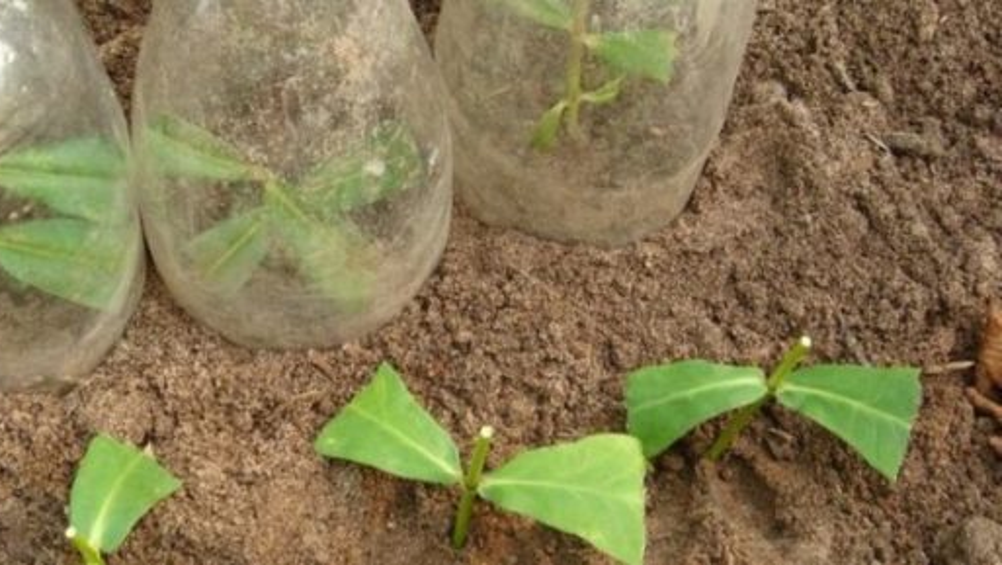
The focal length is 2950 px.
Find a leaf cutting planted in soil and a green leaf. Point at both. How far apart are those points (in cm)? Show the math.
Leaf cutting planted in soil: at (790, 386), depth ~ 92.9 cm
Green leaf: at (860, 409), depth ~ 92.3 cm
Difference in the image plane ~ 2.2 cm
Depth difference = 92.9 - 92.3 = 0.6 cm
Total distance = sqrt(difference in the image plane**2 + depth difference**2) = sqrt(2.2**2 + 0.6**2) = 2.3 cm
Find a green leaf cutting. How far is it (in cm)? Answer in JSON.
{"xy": [16, 249], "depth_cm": 92.3}
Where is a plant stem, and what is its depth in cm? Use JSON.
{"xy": [471, 487], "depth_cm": 90.4}
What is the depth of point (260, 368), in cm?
97.0
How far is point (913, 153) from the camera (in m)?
1.022
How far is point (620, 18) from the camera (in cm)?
95.6
